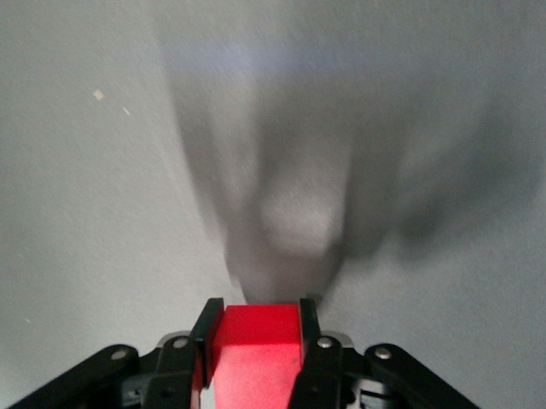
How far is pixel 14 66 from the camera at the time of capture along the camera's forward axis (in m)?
0.129

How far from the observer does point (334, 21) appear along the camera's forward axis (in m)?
0.103

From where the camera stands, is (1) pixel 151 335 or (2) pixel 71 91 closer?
(2) pixel 71 91

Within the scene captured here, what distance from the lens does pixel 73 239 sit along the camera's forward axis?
17.1cm

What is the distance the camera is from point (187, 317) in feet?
0.607

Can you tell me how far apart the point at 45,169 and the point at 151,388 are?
0.117 metres

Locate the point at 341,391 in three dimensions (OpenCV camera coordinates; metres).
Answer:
(0.020, 0.057, 0.101)

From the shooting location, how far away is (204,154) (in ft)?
0.438

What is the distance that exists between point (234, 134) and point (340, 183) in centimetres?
4.5

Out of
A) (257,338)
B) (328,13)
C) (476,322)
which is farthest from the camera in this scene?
(476,322)

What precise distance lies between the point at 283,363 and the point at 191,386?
0.141ft

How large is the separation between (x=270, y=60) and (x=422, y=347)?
0.495ft

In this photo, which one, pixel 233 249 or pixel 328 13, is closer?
pixel 328 13

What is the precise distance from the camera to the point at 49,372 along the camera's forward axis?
0.804 ft

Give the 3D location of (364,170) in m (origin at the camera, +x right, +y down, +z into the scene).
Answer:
(0.034, -0.013, 0.124)

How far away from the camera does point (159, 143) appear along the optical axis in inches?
5.30

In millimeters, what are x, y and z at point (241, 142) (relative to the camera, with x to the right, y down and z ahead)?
(-13, -24, 128)

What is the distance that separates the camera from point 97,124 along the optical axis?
135 mm

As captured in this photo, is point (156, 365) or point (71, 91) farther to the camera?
point (71, 91)

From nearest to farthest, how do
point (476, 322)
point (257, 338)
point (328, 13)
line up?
point (328, 13) < point (257, 338) < point (476, 322)

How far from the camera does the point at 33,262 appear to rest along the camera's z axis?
0.612 ft

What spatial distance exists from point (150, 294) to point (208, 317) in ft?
0.188

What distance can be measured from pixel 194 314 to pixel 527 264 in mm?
159
